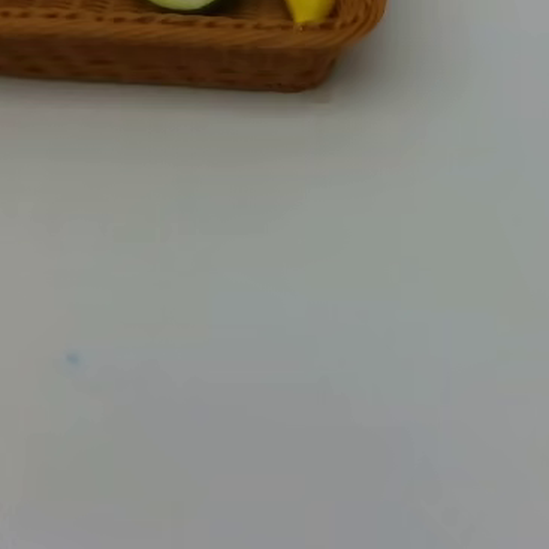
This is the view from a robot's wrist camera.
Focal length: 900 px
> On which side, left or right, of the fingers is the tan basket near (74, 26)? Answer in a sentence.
To line up with the tan basket, the gripper must shift left.
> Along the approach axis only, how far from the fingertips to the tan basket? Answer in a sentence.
The forward distance from the fingertips along the gripper's pointing direction to the tan basket is 15.2 inches.
